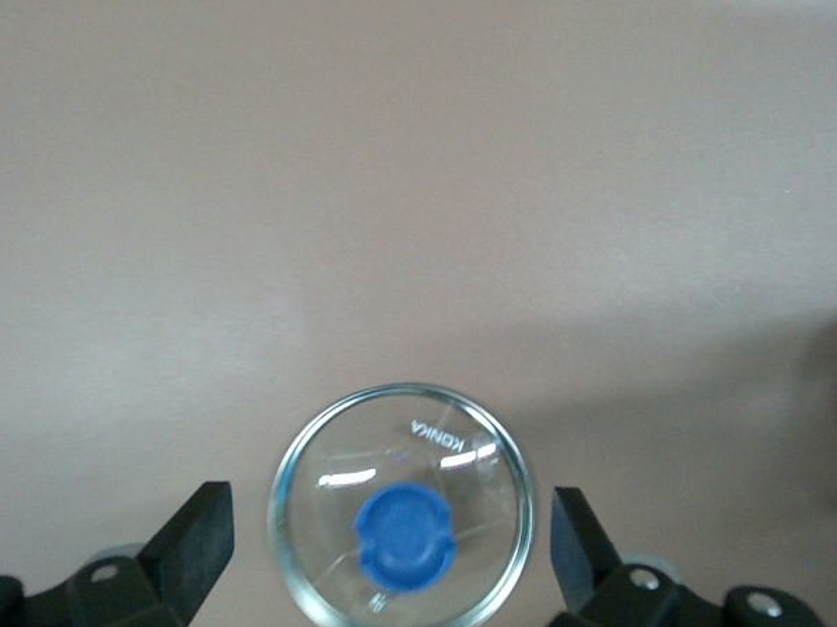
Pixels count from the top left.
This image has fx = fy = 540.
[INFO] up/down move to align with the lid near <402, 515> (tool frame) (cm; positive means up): -7
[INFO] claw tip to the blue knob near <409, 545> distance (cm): 16
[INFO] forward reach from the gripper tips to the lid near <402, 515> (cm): 14
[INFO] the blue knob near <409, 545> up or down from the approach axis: down
